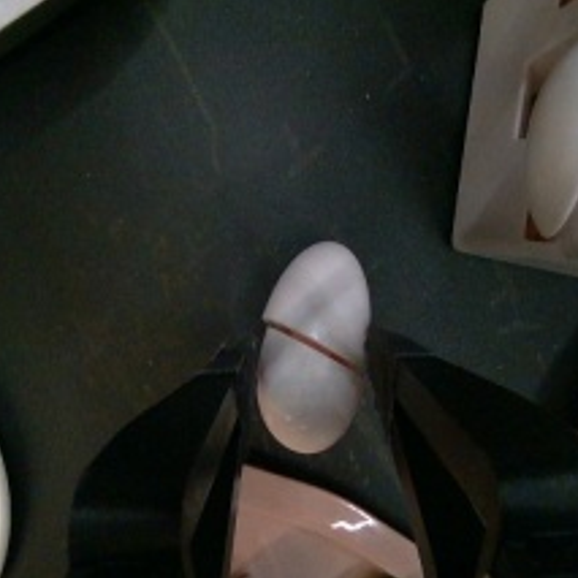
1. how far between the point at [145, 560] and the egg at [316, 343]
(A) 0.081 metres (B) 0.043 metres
A
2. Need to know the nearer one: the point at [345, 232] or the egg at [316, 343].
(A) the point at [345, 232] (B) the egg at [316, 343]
B
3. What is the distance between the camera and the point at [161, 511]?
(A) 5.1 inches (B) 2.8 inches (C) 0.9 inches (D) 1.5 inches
B
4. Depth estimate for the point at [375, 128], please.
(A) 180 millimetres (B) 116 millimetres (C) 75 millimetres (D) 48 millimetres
A
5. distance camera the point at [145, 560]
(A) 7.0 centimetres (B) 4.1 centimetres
A
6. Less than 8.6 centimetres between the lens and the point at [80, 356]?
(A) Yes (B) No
B
